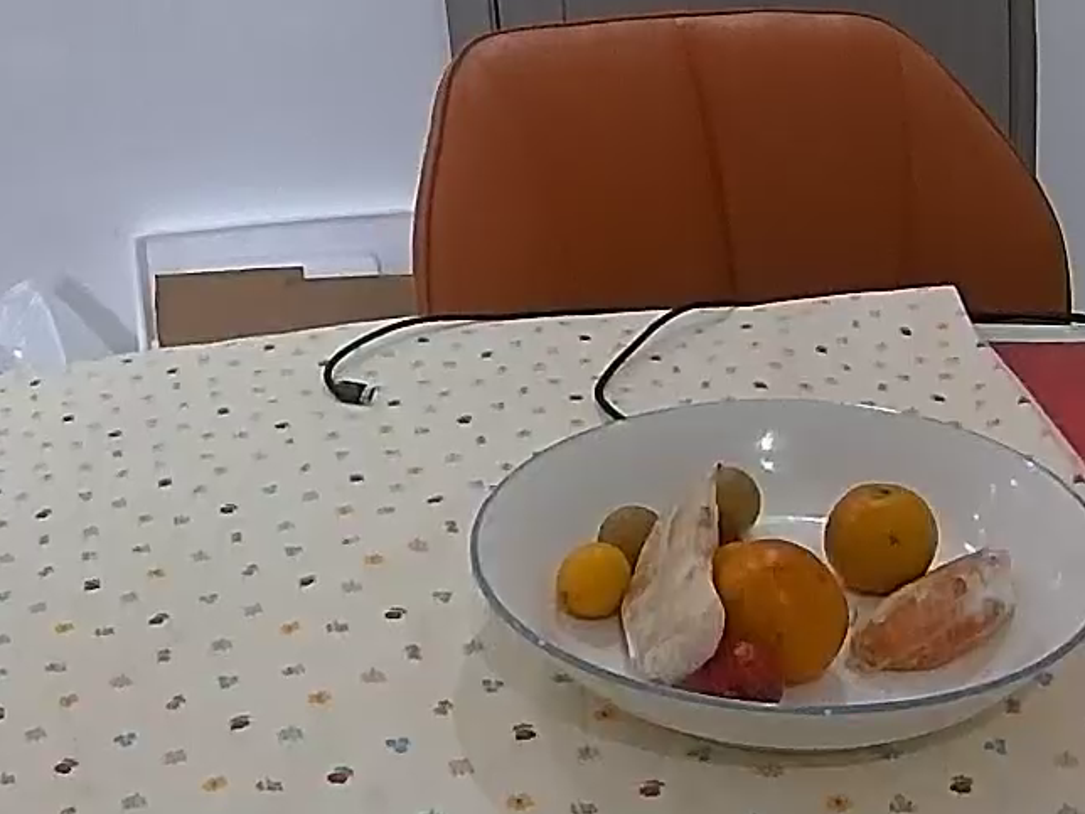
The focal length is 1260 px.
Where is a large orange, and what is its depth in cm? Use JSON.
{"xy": [779, 592], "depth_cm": 35.0}
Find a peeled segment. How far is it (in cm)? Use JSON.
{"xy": [676, 614], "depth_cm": 35.3}
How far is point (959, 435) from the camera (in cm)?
42.9
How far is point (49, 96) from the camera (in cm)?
186.3
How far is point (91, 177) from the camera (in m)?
1.916
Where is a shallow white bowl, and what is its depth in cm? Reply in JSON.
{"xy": [807, 447], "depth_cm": 45.8}
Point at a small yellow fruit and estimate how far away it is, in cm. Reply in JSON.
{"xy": [883, 531], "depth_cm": 38.7}
